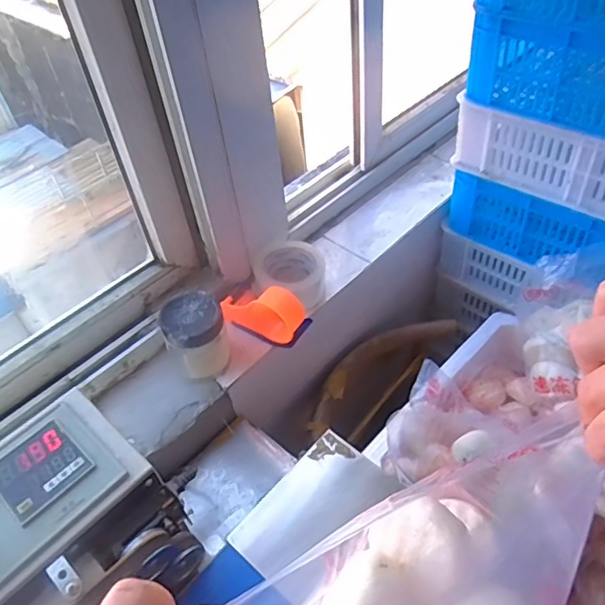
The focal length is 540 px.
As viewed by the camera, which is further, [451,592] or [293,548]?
[293,548]

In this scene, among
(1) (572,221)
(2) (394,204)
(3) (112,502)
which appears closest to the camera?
(3) (112,502)

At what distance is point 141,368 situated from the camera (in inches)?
32.03

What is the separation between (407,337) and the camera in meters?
1.010

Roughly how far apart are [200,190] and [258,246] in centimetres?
15.7

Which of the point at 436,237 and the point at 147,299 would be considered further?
the point at 436,237

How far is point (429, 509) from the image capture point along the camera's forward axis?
1.239 feet

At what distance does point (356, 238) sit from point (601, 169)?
0.404 meters

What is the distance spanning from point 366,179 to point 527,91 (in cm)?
34.5

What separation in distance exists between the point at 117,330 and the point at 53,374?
10.6cm

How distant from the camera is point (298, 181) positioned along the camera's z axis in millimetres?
1151

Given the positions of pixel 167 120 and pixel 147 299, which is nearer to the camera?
pixel 167 120

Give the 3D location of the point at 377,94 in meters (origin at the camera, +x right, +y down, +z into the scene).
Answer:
(0.134, -0.374, 0.975)

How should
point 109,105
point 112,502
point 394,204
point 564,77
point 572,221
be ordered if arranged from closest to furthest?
point 112,502 < point 109,105 < point 564,77 < point 572,221 < point 394,204

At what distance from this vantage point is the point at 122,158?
0.712 meters

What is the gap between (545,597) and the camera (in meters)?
0.341

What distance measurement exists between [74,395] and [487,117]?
711mm

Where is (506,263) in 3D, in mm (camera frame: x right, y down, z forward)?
(371, -71, 989)

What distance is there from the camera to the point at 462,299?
1.118 meters

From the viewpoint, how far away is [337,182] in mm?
1038

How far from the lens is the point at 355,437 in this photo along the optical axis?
0.911 m

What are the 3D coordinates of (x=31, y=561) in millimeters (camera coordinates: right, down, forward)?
(-216, 206, 432)

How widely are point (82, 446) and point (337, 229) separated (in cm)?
65.9
